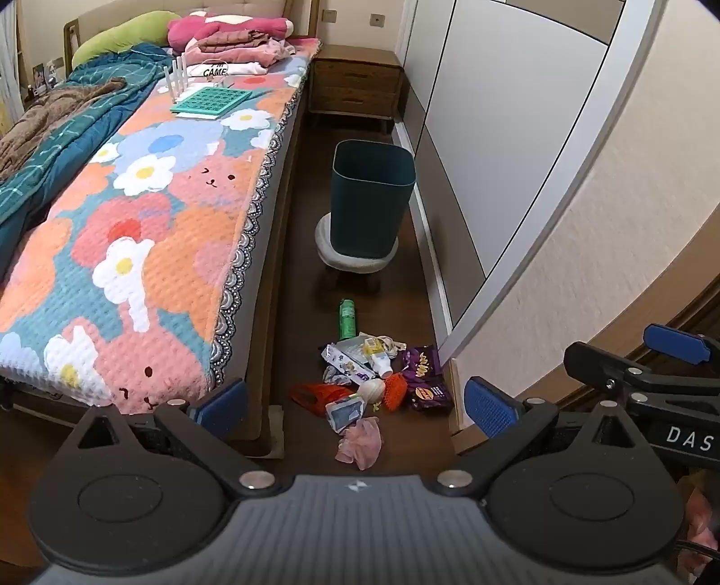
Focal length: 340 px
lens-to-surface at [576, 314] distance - 0.453m
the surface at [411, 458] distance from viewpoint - 0.848m
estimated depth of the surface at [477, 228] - 0.820m
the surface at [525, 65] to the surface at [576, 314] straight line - 0.526m
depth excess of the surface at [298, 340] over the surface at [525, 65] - 0.518m
